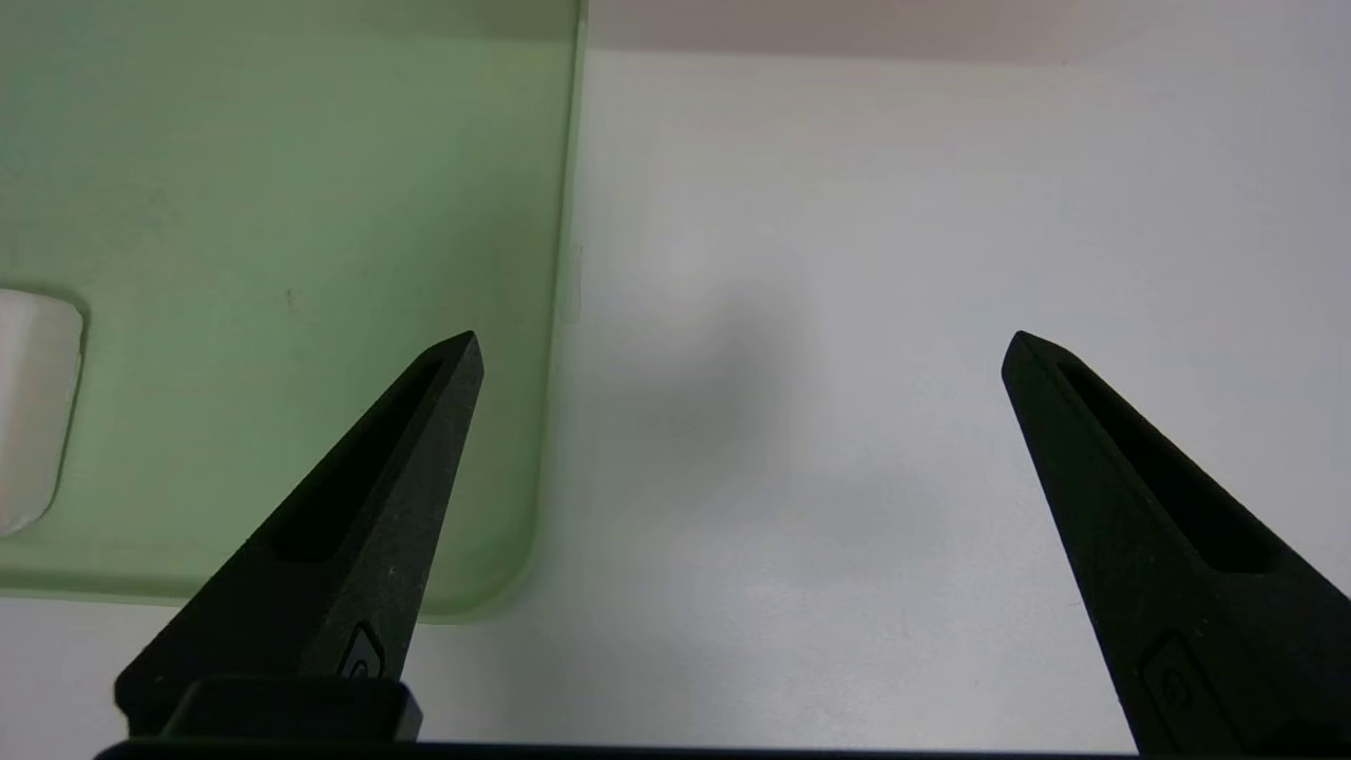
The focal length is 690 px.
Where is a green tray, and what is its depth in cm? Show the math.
Position in the image: (283, 162)
Edges: (81, 309), (552, 309)
Span in the image = 552 − 81 = 471 px
Real span ≈ 18.3 cm
Distance = focal length × real span ÷ span in the image = 690 × 18.3 ÷ 471 = 26.8 cm
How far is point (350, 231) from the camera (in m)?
0.267
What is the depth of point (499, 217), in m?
0.268
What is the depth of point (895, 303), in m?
0.262
